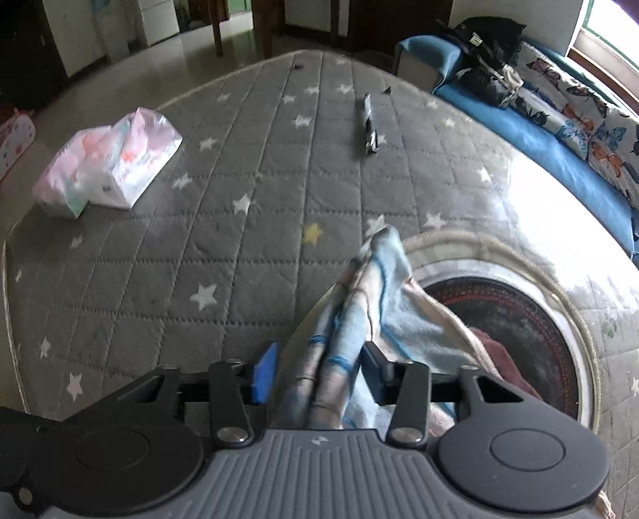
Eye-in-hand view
Question: Compared with the spot at pixel <530, 241>, is the spot at pixel <495, 157> farther from the camera? (yes/no)
Answer: yes

Question: Please compute the straight-line distance between the starry quilt at pixel <207, 223> and the spot at pixel <278, 336>. Roughly is fine.
Answer: 13 centimeters or so.

Question: What's the as-the-crow-flies distance from the spot at pixel <495, 157> to the spot at pixel <401, 349>? Roughly is fine.
Answer: That's roughly 31 centimeters.

